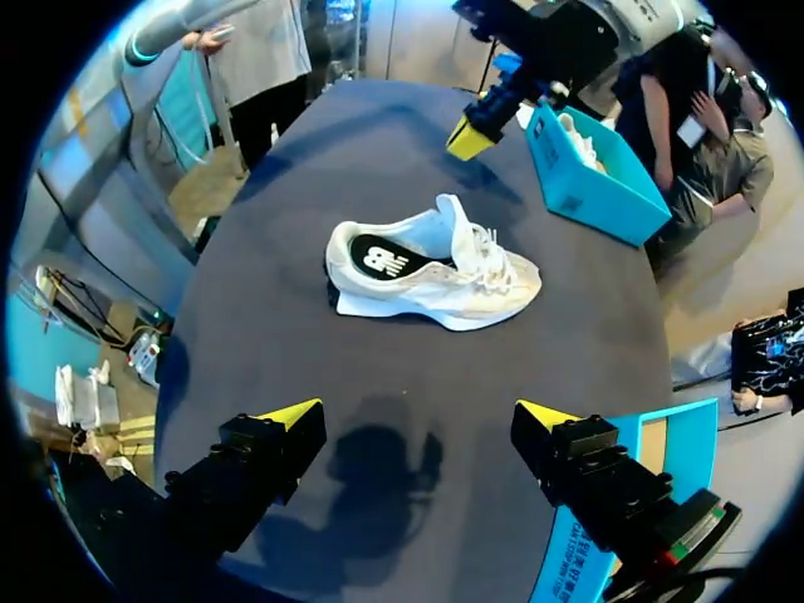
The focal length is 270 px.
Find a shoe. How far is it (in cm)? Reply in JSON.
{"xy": [427, 270], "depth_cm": 26.2}
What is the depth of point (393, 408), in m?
0.309
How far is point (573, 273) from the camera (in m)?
0.425
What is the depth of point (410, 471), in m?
0.281
